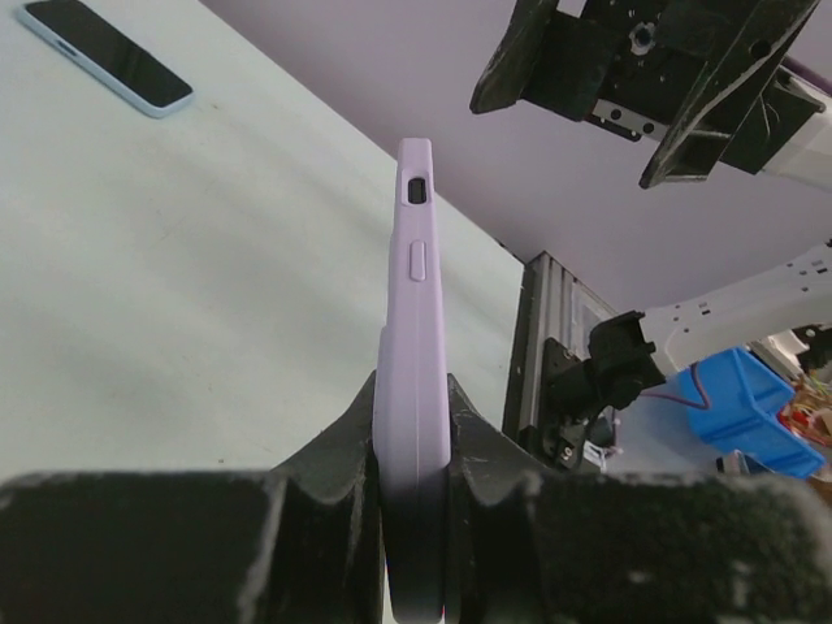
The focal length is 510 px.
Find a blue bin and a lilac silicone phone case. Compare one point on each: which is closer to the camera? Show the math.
Blue bin: pixel (746, 393), depth ~ 78.8 cm
Lilac silicone phone case: pixel (411, 421), depth ~ 9.1 cm
Depths: 9.1 < 78.8
Answer: lilac silicone phone case
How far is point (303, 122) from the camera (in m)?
0.667
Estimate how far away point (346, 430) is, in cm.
10.2
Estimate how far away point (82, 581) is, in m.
0.030
